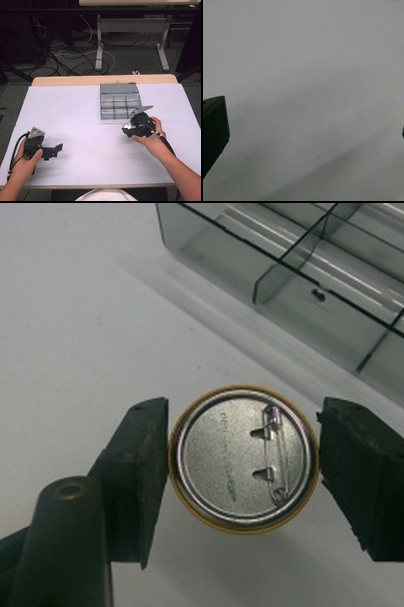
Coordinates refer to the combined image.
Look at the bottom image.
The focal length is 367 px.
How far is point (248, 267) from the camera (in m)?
0.163
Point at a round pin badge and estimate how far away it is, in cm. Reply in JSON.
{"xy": [243, 459], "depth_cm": 9.5}
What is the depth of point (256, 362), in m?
0.178
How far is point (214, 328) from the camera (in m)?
0.187
